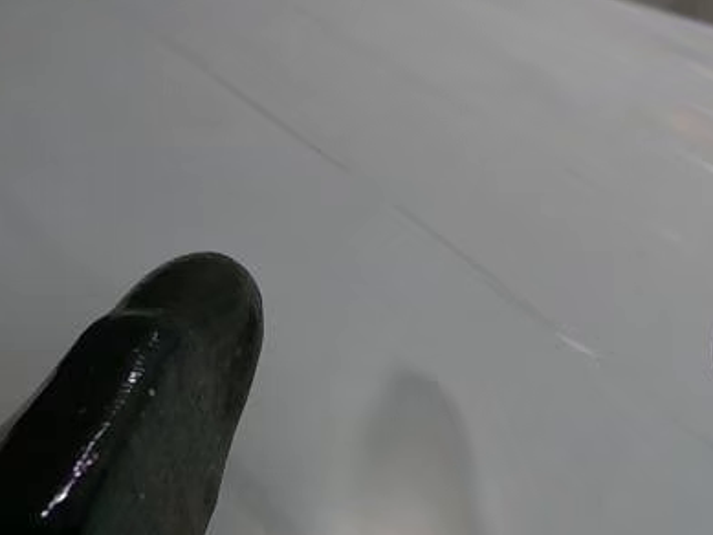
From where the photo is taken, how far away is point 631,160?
348 millimetres

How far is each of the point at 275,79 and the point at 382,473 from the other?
0.201 metres

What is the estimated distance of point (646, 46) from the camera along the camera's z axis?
1.913 ft

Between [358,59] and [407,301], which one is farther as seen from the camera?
[358,59]

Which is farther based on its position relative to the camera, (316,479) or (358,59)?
(358,59)

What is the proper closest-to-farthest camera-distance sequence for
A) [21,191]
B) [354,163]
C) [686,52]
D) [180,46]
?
[21,191] < [354,163] < [180,46] < [686,52]

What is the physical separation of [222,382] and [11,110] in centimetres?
18.4

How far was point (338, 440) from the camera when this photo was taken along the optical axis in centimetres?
16.2

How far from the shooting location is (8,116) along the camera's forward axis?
23.3cm

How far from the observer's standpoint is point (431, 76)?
369mm

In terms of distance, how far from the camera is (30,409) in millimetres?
67

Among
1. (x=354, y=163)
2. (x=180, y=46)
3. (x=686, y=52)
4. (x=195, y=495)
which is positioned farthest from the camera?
(x=686, y=52)

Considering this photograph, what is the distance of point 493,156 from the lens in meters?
0.306

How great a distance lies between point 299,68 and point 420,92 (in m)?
0.058

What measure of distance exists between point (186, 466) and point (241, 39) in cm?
29.3

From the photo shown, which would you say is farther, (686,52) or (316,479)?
(686,52)

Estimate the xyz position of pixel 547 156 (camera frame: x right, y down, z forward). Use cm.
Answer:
(8.5, -4.9, 32.1)

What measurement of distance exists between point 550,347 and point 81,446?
0.164 meters

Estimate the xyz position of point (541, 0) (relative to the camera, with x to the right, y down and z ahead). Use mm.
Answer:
(161, -231, 619)

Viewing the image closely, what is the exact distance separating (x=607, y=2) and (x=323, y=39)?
41.6cm

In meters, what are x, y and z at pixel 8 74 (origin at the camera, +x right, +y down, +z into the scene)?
(-0.114, -0.064, 0.255)

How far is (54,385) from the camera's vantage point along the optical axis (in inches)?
2.69

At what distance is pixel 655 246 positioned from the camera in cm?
27.7
